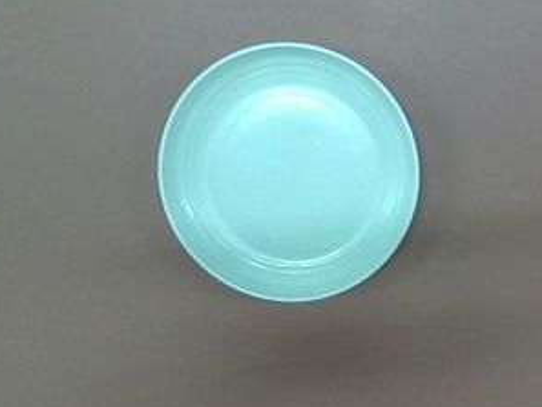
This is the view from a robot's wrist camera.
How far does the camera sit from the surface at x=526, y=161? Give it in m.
Approximately 0.541 meters.
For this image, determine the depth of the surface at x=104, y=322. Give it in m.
Somewhere near 0.610 meters.
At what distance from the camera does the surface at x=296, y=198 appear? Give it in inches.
Around 22.3 inches.
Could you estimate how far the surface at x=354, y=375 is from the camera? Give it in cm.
Maybe 58.9 centimeters.
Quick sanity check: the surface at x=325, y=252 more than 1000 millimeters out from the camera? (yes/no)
No.
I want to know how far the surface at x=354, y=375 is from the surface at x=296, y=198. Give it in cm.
15.9 centimeters
